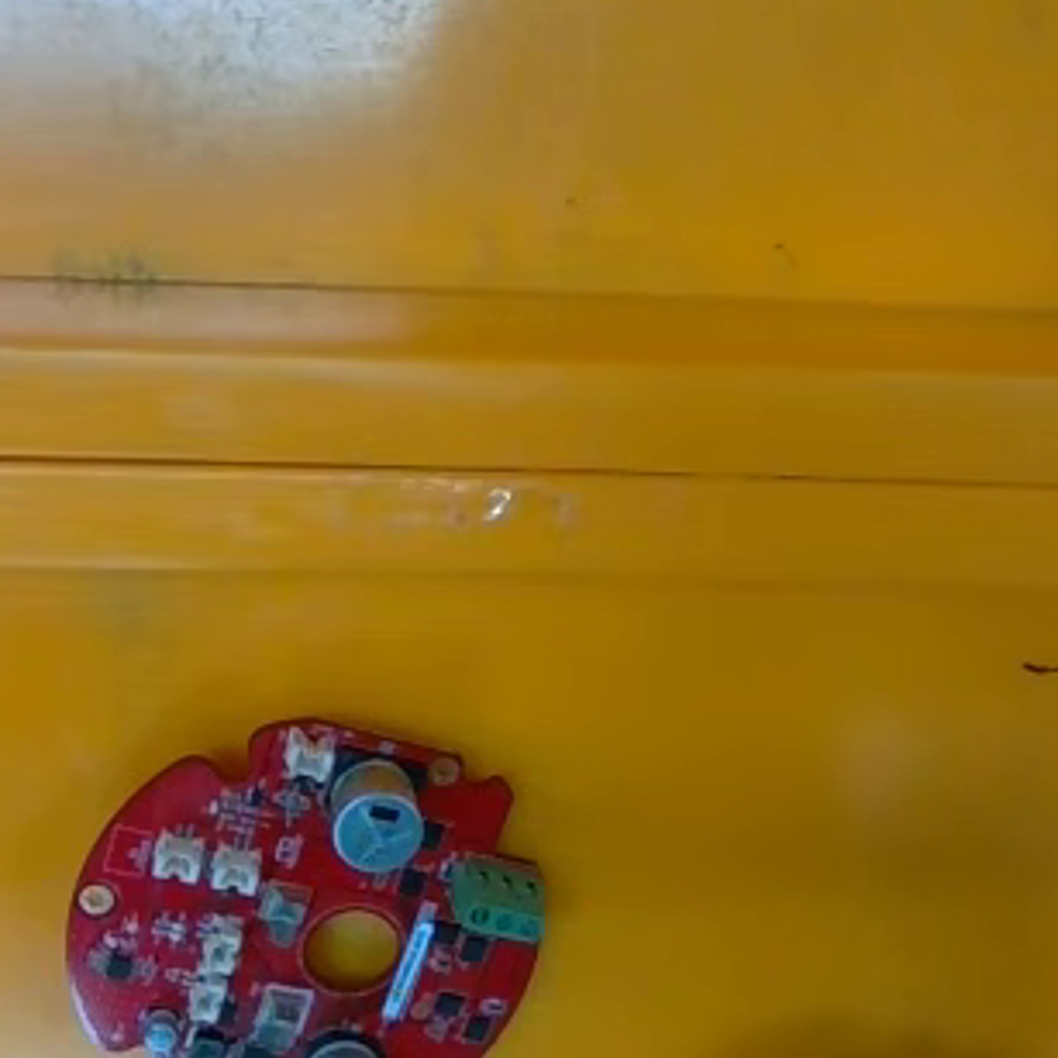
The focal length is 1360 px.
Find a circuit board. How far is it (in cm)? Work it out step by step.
Position in the image: (198, 921)
Endpoints: (70, 927), (539, 927)
Size in pixels = 539 − 70 = 469 px
True size ≈ 8.9 cm
Distance = focal length × true size / size in pixels = 1360 × 8.9 / 469 = 25.8 cm
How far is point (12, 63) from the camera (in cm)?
22.6
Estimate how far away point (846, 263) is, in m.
0.243
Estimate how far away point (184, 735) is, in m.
0.260
